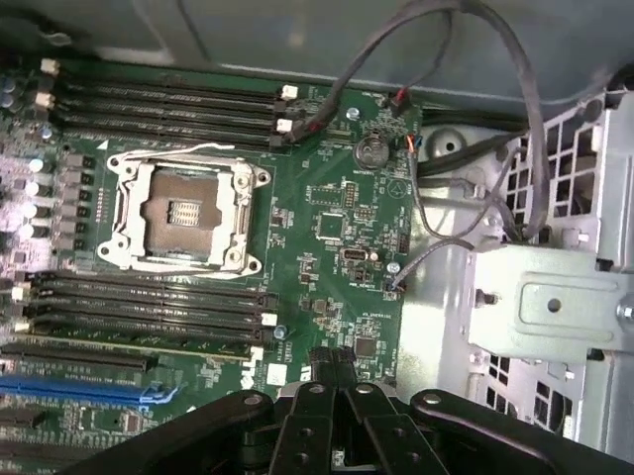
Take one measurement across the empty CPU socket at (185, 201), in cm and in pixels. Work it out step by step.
Real size ≈ 7.4 cm
Opposite edges: (178, 271), (190, 153)
Size in pixels = sqrt((190 - 178)^2 + (271 - 153)^2) = 119 px
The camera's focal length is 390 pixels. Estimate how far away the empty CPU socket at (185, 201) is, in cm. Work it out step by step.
Depth = focal length * real size / size in pixels = 390 * 7.4 / 119 = 24.3 cm
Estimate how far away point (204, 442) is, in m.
0.085
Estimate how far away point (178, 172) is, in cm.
24.3
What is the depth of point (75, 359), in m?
0.235
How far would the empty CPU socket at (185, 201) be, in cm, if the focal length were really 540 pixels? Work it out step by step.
Depth = focal length * real size / size in pixels = 540 * 7.4 / 119 = 33.6 cm
